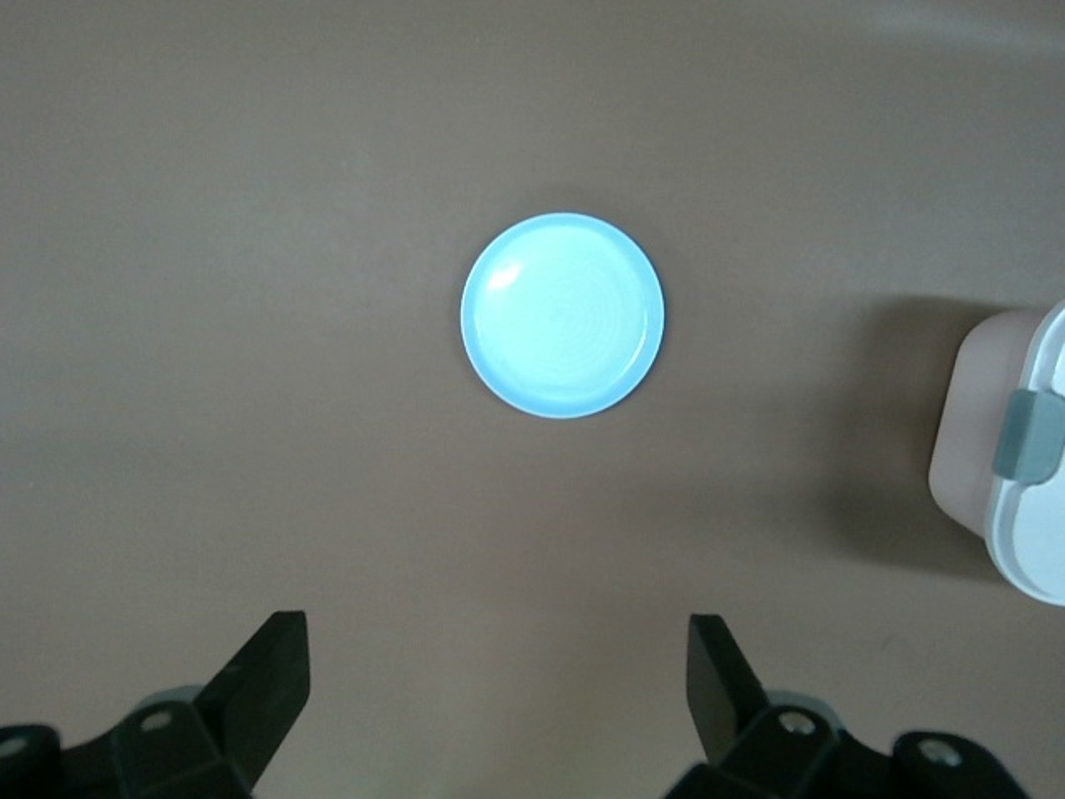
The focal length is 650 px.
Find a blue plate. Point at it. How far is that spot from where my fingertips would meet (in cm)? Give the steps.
Where the fingertips would meet: pixel (497, 650), depth: about 16.4 cm
Blue plate: pixel (564, 315), depth: about 60.0 cm
Forward = object depth - fingertip depth = 60.0 - 16.4 = 43.6 cm
Right of the fingertips: about 3.5 cm
Down from the fingertips: about -14.7 cm
Distance = sqrt(forward^2 + right^2 + down^2) = sqrt(43.6^2 + 3.5^2 + (-14.7)^2) = 46.1 cm
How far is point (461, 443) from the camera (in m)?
0.63
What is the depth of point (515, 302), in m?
0.60
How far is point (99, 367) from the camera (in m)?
0.64
